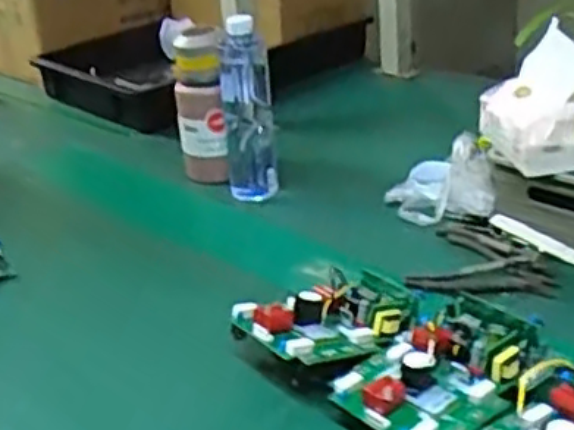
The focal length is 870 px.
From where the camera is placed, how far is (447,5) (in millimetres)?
1607

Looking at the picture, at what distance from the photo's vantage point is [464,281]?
894 millimetres

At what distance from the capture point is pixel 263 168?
1.144 metres

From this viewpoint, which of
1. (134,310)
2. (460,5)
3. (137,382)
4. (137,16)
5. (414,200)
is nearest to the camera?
(137,382)

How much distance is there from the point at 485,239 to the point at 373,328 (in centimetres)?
25.2

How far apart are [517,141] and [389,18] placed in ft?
2.390

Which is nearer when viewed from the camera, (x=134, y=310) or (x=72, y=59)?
(x=134, y=310)

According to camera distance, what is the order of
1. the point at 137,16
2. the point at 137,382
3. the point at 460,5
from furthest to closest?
the point at 137,16 > the point at 460,5 > the point at 137,382

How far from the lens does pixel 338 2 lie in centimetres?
169.2

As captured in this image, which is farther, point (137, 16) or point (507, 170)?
point (137, 16)

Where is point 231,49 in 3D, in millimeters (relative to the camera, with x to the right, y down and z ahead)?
(-71, -211, 1099)

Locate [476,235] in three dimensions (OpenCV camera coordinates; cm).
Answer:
(21.3, 2.3, 98.6)

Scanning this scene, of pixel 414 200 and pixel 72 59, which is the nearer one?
pixel 414 200

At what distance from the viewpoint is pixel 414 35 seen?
1598mm

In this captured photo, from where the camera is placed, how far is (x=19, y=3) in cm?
169.1

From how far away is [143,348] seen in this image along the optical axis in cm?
88.6

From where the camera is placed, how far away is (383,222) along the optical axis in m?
1.060

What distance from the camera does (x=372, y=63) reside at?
171.6 centimetres

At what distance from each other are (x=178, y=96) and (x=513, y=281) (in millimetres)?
525

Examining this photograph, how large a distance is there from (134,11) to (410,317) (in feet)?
4.137

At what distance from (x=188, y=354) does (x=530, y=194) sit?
1.327 feet

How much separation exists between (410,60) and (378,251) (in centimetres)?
66.9

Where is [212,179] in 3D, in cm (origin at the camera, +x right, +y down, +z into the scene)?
(-10.4, -4.9, 120.3)
